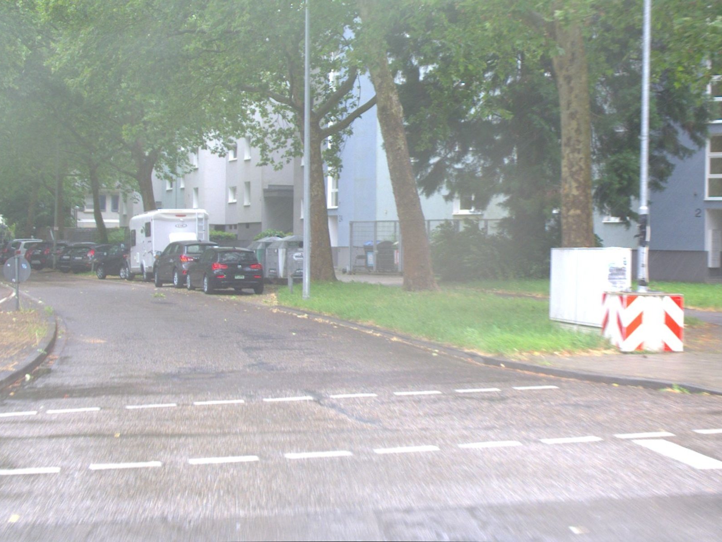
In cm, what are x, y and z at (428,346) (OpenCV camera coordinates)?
(99, 110, 2267)

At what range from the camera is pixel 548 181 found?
46.8 metres

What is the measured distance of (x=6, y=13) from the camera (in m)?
60.6

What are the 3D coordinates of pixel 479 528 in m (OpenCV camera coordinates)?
(0.64, 1.38, 8.34)

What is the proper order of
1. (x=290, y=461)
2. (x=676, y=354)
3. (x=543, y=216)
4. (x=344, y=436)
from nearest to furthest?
(x=290, y=461), (x=344, y=436), (x=676, y=354), (x=543, y=216)

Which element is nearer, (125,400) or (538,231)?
(125,400)

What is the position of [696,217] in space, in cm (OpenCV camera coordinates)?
(1221, -194, 5634)

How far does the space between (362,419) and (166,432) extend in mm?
1862

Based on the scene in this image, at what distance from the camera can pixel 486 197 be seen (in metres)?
55.0

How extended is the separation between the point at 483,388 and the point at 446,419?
2810mm

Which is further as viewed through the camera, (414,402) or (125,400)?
(414,402)

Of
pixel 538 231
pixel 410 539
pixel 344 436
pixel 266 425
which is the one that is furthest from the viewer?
pixel 538 231

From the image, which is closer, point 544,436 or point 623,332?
point 544,436

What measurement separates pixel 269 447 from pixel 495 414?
9.93ft

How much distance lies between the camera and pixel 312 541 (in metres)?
7.89

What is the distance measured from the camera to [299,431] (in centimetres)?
1298

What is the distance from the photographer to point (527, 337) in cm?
2003

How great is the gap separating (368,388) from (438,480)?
645cm

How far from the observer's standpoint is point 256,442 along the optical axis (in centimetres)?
1214

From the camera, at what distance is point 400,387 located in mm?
16278

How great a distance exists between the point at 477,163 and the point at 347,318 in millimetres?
26562

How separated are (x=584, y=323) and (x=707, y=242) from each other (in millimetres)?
35078

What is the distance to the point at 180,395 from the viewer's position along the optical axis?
15.6 m
